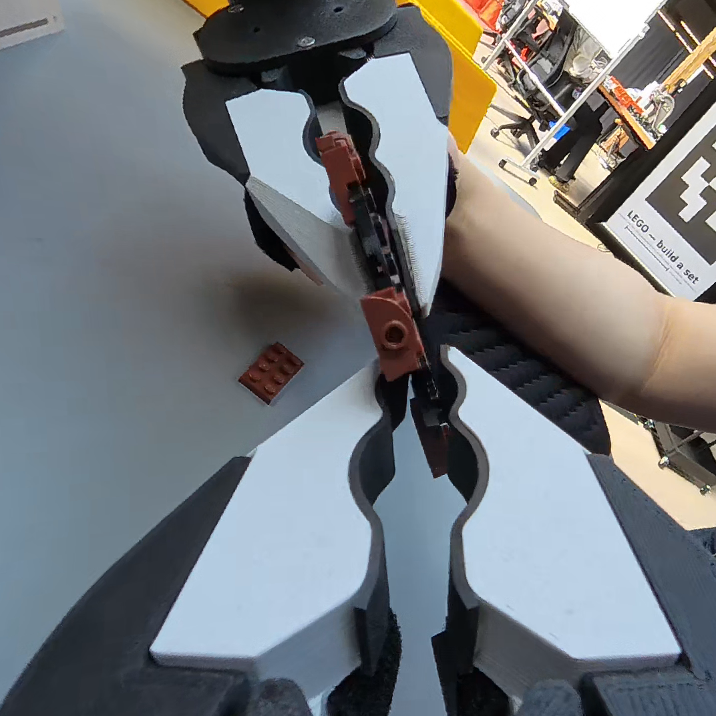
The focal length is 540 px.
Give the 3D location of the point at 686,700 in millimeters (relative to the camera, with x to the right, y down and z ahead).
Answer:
(36, 38, 52)

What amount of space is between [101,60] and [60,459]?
0.796 feet

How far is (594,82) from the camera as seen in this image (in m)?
3.412

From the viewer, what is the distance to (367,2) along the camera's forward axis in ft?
0.681

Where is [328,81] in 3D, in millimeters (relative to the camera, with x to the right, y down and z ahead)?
(-8, -98, 205)

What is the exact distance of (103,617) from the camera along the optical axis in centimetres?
7.1

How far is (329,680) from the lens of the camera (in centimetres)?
7.2

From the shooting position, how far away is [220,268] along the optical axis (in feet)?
0.883

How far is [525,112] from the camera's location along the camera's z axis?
495.5 cm

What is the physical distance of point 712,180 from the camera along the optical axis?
2.509 feet

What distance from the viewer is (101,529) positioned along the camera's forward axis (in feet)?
0.543

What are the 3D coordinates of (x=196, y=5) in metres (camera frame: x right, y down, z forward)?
(-0.110, -0.249, 0.429)

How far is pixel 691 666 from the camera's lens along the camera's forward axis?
5.5 cm
